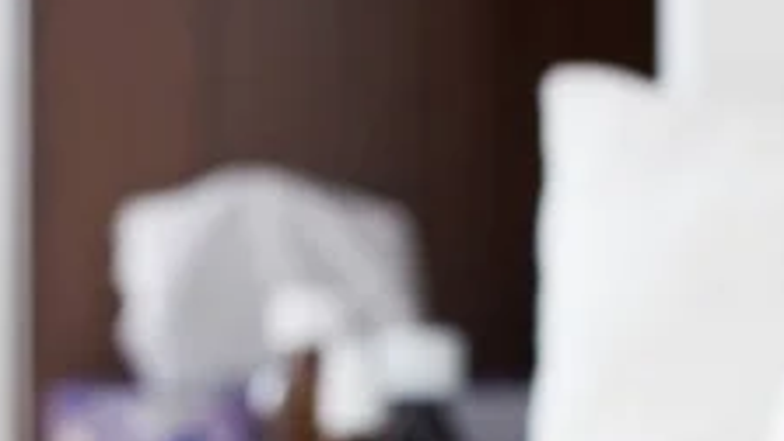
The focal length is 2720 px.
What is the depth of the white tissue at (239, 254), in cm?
253.5
